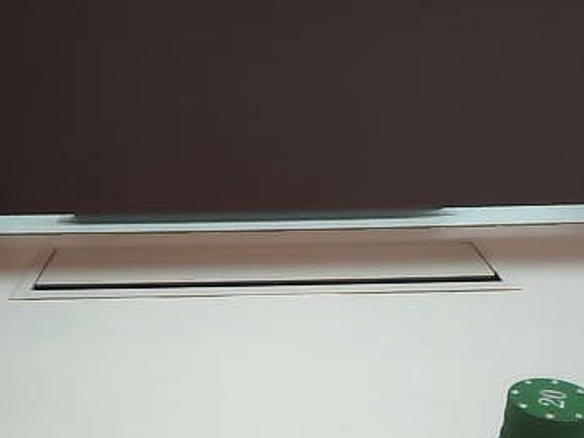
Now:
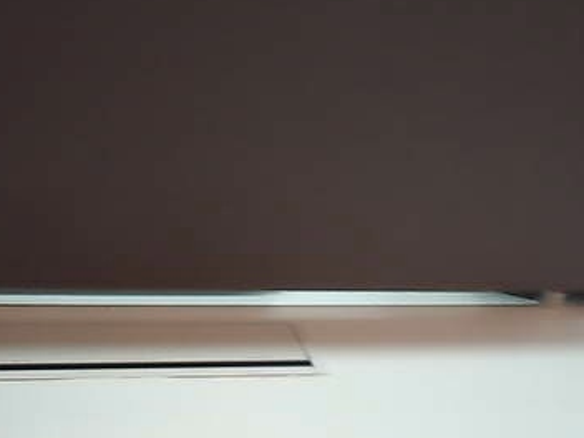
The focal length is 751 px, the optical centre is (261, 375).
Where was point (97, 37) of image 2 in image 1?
out of view
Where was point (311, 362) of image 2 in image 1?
[498, 277]
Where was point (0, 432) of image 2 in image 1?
[165, 343]
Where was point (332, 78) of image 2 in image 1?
out of view
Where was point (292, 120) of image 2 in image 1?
[478, 0]
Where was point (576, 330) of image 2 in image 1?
out of view
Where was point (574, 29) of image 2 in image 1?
out of view
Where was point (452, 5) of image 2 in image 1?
out of view
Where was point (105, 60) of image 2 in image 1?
out of view
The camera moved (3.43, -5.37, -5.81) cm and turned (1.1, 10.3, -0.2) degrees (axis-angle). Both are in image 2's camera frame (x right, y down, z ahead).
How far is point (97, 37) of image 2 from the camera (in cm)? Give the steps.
Match in image 1: out of view, so can't triangulate
Depth ≈ 62.2 cm
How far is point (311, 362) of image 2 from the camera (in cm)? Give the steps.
Match in image 1: (498, 277)
Lens distortion: small
With the camera's turn undone = (498, 277) rotated by (-1.1, -10.3, 0.2) degrees = (356, 296)
Parallax in y = 296 - 362 = -66 px
Pixels from centre = 296 - 375 = -79 px
Depth = (focal length × move down - pixels from centre × move ahead) / parallax = (751 × (-5.37) - (-79) × (-5.81)) / (-66) = (-4032.87 - 458.99) / (-66) = -4491.86 / (-66) = 68.1 cm
